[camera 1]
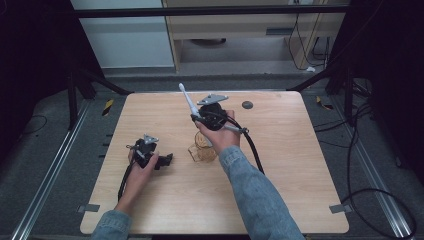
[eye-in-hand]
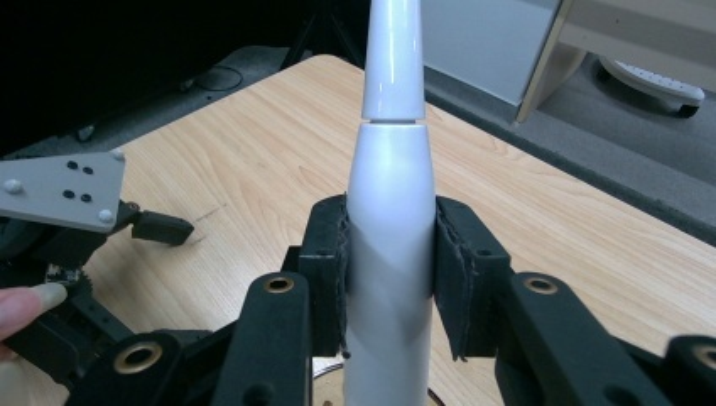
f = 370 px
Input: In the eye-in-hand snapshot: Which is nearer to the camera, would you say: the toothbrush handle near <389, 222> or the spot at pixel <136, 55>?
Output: The nearer one is the toothbrush handle near <389, 222>.
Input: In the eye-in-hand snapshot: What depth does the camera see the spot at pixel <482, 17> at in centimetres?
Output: The depth is 125.6 cm.
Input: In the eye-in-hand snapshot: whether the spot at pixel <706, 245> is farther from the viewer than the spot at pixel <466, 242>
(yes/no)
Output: yes
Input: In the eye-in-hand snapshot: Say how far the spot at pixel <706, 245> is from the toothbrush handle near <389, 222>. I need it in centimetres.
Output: approx 36.7 cm
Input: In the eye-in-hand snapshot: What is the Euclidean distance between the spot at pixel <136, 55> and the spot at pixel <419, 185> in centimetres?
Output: Close to 148.4 cm.
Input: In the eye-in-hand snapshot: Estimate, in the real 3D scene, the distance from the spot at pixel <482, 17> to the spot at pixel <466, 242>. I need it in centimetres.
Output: Estimated: 140.3 cm.
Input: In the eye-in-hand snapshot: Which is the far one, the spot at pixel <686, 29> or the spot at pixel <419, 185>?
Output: The spot at pixel <686, 29> sits farther back.
